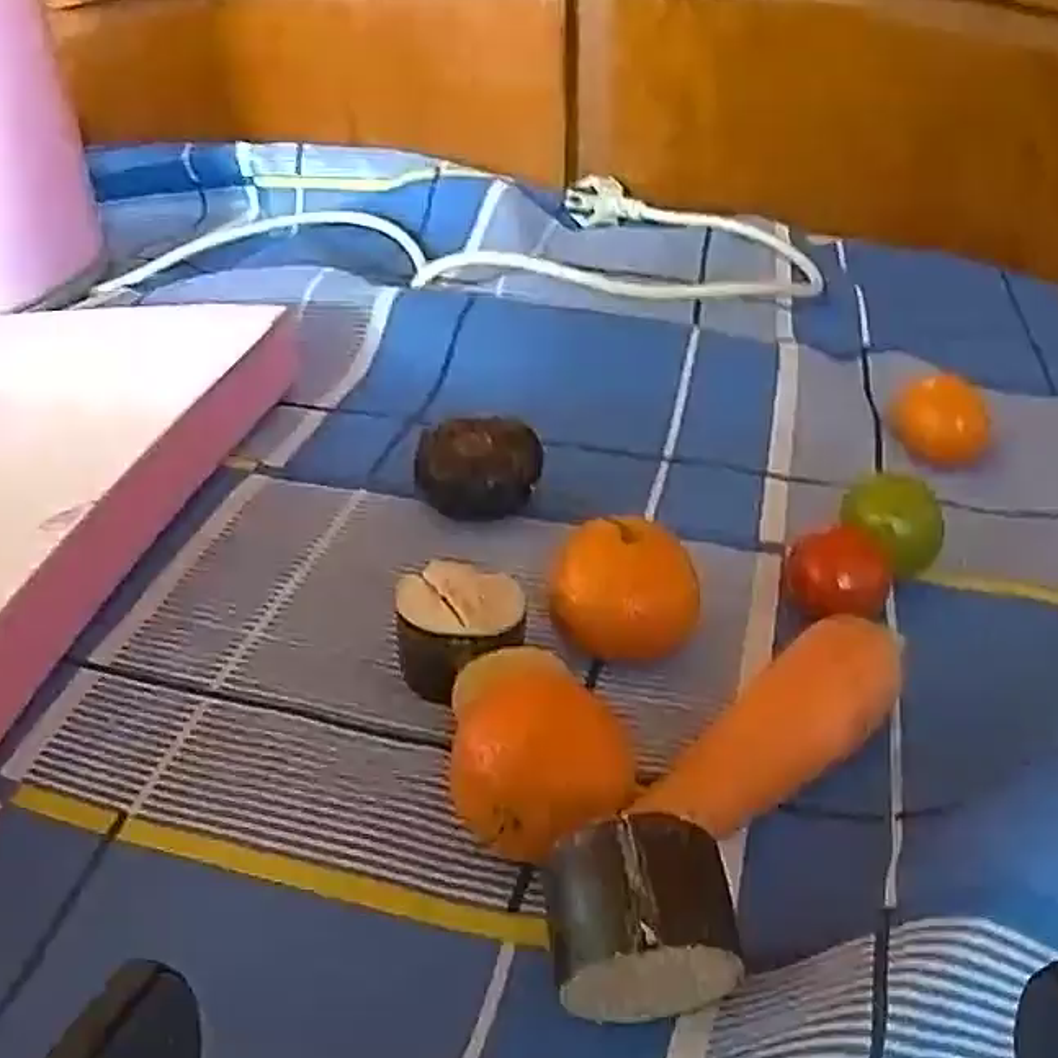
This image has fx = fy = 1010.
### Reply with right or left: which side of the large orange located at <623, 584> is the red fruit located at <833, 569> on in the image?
right

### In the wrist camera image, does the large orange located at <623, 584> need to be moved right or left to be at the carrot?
right

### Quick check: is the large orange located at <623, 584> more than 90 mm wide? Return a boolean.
false

